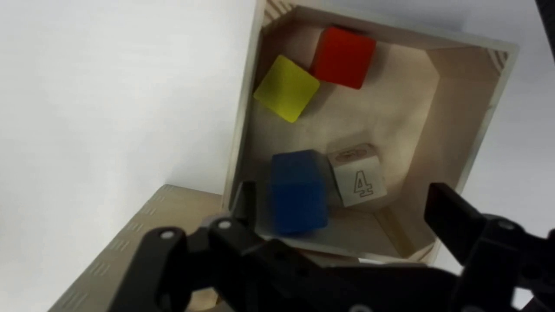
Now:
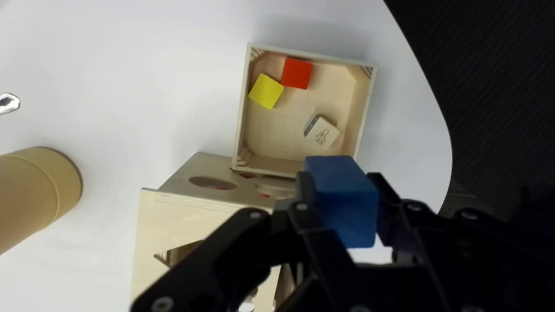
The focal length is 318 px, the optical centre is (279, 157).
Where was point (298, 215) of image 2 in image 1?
on the gripper
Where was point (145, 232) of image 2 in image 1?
out of view
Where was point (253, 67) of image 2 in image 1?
[265, 43]
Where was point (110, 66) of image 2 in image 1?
[8, 30]
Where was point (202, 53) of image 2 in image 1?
[173, 14]
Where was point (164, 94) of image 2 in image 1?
[105, 84]
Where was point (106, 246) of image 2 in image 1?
out of view
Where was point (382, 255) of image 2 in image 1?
out of view
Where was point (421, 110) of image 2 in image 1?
[542, 133]
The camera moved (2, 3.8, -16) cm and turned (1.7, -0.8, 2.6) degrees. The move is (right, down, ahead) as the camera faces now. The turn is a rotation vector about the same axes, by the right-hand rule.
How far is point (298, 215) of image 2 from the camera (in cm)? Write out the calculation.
Same point in image 1: it moves with the camera, so can't triangulate
Depth ≈ 12.1 cm
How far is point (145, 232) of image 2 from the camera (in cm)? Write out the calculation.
Same point in image 1: out of view, so can't triangulate
Depth ≈ 28.4 cm
